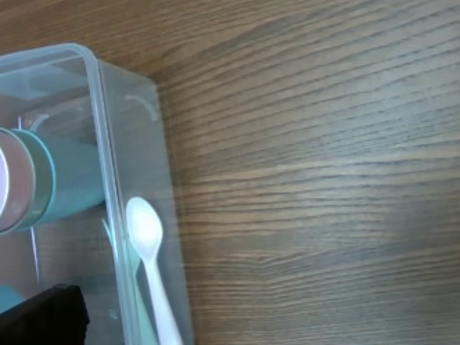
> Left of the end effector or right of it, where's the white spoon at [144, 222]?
Left.
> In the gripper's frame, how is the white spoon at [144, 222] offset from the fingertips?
Left: 5.1 inches, down: 5.9 inches, forward: 9.9 inches.
